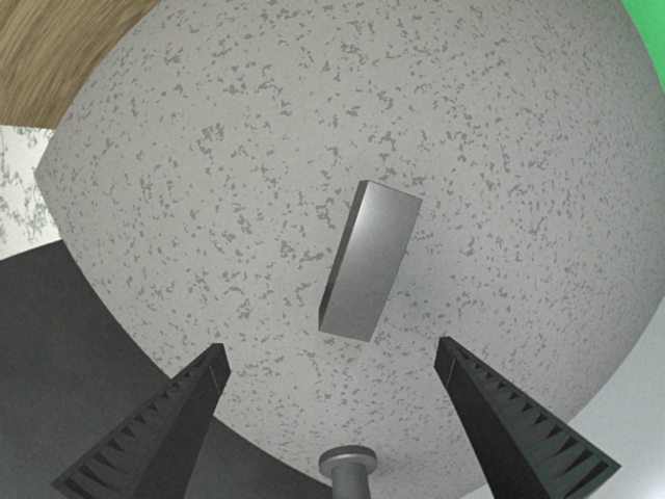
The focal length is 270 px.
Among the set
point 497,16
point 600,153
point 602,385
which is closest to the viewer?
point 497,16

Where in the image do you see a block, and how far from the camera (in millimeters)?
[367, 260], 202 millimeters

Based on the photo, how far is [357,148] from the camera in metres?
0.224

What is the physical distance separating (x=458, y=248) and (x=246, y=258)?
0.209m

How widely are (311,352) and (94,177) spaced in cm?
32.1

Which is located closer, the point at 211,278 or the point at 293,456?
the point at 211,278

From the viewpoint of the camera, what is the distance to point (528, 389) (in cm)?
31.7

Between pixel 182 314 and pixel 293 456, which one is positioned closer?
pixel 182 314

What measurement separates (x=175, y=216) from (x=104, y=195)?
0.105 meters

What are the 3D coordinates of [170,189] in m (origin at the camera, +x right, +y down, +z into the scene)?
(-0.157, -0.058, 0.223)

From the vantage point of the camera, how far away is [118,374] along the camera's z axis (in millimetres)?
365

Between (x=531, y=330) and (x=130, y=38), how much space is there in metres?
0.626

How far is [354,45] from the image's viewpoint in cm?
19.9

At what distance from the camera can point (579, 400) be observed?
0.358 metres

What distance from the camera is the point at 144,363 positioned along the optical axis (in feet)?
1.455

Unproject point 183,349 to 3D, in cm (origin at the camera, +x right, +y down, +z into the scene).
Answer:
(-17.5, 11.7, 26.5)

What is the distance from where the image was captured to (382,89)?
8.31 inches

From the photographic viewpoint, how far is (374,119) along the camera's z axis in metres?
0.218
